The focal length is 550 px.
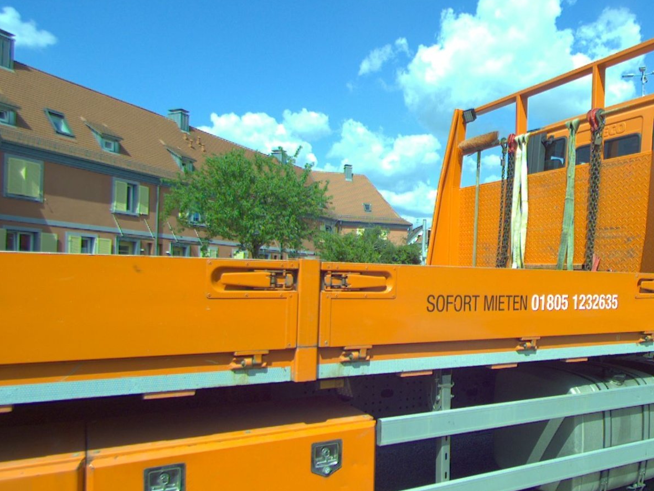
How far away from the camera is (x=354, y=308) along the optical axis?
2.02 meters

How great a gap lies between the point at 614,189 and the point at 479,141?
1525 millimetres

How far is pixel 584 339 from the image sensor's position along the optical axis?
2.56 m

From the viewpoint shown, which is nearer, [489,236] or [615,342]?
[615,342]

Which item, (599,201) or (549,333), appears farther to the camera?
(599,201)

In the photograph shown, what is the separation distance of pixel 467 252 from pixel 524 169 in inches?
36.2

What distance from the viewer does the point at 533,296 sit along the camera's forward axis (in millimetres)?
2362

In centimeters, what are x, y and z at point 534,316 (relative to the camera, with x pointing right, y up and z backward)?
(95, -31, -239)

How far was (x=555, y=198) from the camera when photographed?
156 inches

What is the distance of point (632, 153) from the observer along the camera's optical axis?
131 inches

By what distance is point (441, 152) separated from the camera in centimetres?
507

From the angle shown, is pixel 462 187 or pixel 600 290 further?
pixel 462 187

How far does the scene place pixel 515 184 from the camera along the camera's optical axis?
4362 mm

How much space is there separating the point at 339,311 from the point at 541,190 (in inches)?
110

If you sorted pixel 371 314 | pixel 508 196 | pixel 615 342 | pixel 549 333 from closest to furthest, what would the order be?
pixel 371 314
pixel 549 333
pixel 615 342
pixel 508 196

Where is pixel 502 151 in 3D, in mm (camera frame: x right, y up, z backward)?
(1486, 771, -4489)

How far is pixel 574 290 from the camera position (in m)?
2.49

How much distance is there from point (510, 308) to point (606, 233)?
1.64 metres

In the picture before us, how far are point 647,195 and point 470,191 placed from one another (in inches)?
70.2

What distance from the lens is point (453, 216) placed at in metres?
5.17

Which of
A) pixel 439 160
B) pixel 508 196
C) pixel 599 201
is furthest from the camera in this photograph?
pixel 439 160

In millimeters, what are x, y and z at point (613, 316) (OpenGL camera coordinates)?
(1470, -347, -2600)

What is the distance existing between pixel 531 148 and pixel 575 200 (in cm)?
117
